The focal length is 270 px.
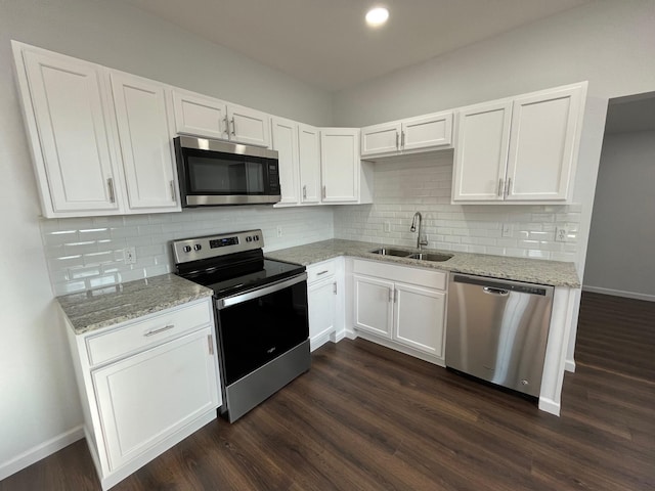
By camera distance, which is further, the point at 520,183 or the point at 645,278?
the point at 645,278

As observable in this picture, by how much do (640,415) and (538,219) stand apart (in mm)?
1508

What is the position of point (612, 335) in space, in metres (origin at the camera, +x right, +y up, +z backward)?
(3.08, -0.97, -2.96)

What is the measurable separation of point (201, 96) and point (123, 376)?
183cm

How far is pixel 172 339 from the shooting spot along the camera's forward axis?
1.62 m

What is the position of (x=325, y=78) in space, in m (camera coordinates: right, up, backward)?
(-0.02, 1.88, -3.08)

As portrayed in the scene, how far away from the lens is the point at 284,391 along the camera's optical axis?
2.23m

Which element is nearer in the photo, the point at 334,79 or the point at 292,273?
the point at 292,273

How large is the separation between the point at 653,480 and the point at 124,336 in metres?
2.91

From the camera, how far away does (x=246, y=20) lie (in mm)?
2047

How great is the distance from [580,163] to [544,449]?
2.05 meters

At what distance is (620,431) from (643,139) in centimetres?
410

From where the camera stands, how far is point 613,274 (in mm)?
4152

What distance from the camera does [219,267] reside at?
2.33 m

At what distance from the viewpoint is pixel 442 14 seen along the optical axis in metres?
2.01

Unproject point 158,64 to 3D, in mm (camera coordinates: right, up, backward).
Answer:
(-1249, 1332, -2018)

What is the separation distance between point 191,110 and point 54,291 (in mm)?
1438

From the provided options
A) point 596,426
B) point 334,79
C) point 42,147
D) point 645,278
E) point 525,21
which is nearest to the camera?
point 42,147

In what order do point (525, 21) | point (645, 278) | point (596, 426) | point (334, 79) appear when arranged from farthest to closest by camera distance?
point (645, 278), point (334, 79), point (525, 21), point (596, 426)

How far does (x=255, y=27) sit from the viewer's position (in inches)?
83.7

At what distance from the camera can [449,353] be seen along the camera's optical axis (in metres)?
2.35

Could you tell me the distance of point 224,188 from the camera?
6.75 feet
